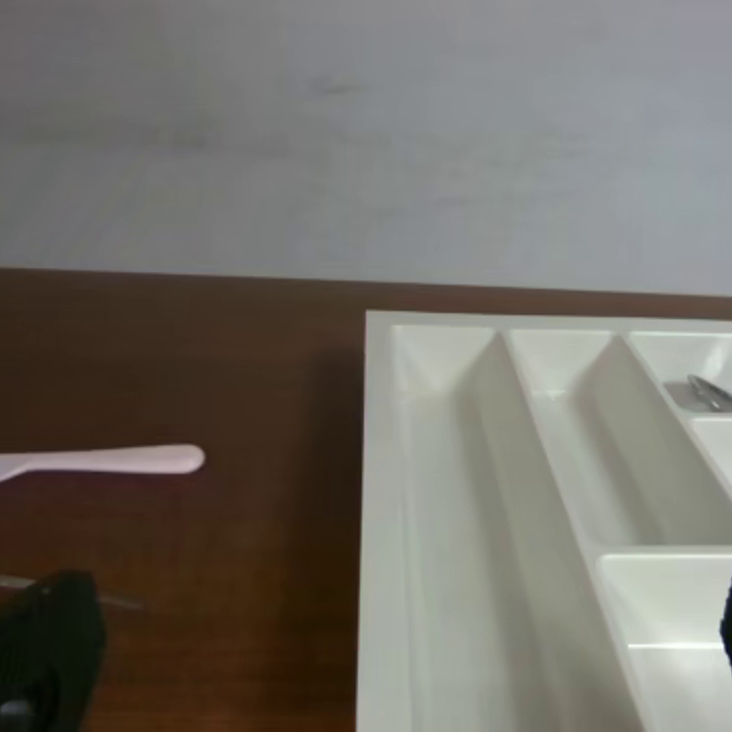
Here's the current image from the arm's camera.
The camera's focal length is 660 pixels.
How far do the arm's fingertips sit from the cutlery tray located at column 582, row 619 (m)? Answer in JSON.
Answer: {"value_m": 0.193}
